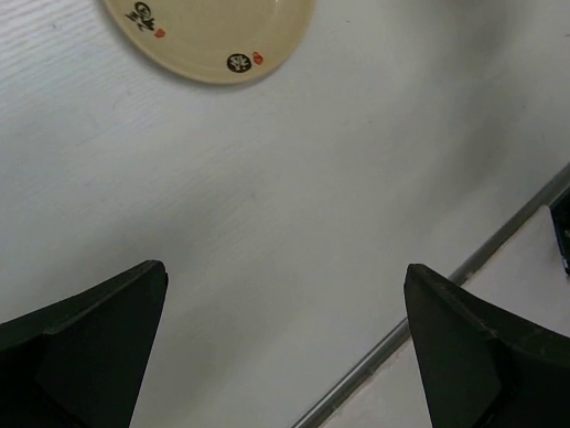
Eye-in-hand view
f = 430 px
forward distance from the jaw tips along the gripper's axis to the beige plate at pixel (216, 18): 0.22 meters.
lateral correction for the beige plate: Left.
